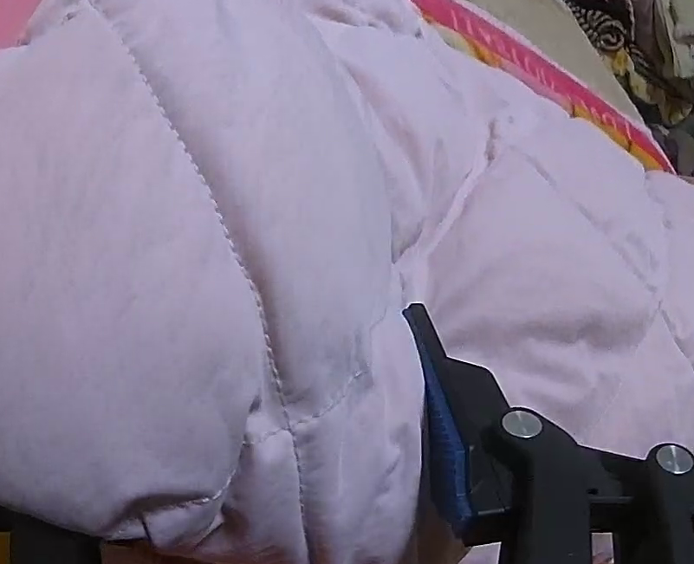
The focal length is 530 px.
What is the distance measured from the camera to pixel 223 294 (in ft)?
0.27

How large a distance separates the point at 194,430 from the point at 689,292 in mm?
191

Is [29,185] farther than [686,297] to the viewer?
No

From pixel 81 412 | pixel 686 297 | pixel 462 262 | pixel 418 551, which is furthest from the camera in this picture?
pixel 686 297

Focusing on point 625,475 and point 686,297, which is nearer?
point 625,475

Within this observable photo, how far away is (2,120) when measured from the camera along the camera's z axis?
0.249 ft

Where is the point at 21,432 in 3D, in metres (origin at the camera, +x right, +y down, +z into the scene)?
(-0.045, 0.024, 0.064)

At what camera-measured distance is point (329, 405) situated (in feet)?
0.30

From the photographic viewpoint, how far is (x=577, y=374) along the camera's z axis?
13.4 cm

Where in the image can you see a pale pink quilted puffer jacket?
(212, 181)

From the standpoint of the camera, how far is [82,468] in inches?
2.67

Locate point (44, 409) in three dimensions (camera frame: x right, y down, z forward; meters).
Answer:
(-0.042, 0.020, 0.066)

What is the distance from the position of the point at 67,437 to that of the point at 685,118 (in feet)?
7.35

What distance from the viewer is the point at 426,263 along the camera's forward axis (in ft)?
0.43

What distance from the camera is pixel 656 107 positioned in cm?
170.4

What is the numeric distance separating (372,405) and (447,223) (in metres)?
0.06

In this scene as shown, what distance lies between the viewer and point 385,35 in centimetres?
16.6
